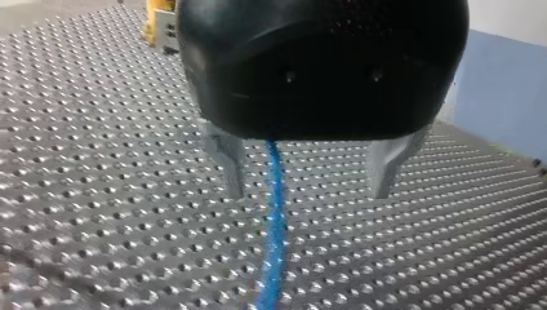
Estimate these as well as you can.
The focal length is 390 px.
**Question:** So how far is pixel 523,113 from pixel 430,269? [inches] Digits only.
**Answer:** 20.0

**Question:** So how far away from us is pixel 114,291 in this picture? [inches] Digits only.
**Answer:** 9.5

**Question:** How far is pixel 141,242 from where the picture was taken? [inches] Digits only.
**Answer:** 10.9

**Question:** How much greater is the camera distance to pixel 523,113 than to pixel 149,123? [inches] Digits only.
**Answer:** 12.5

**Question:** How far away from the viewer does pixel 22,156 sit? [inches] Digits only.
**Answer:** 12.0

**Question:** What's the spatial distance between pixel 141,242 and pixel 22,156? [inches] Digits only.
**Answer:** 4.8

**Question:** Judging from the image, how far is pixel 149,123 from pixel 49,57? [inches] Digits only.
**Answer:** 6.0

**Question:** In terms of distance to the camera, which is greater: pixel 49,57 or pixel 430,269?
**Answer:** pixel 49,57

